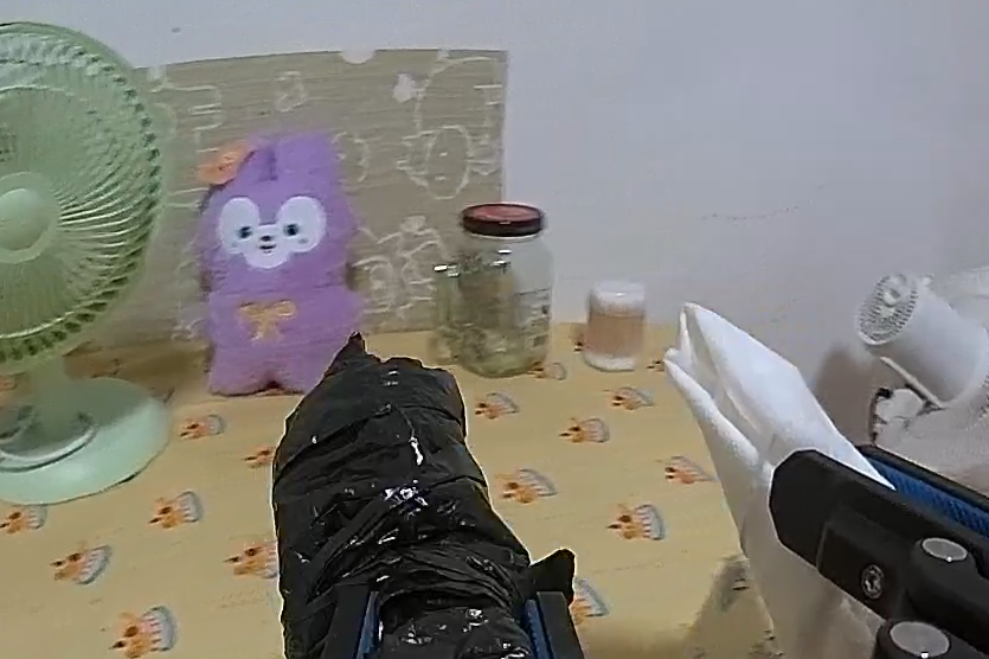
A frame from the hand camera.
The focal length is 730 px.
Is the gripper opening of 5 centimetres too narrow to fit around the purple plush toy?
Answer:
yep
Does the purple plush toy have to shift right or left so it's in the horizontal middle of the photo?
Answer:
right
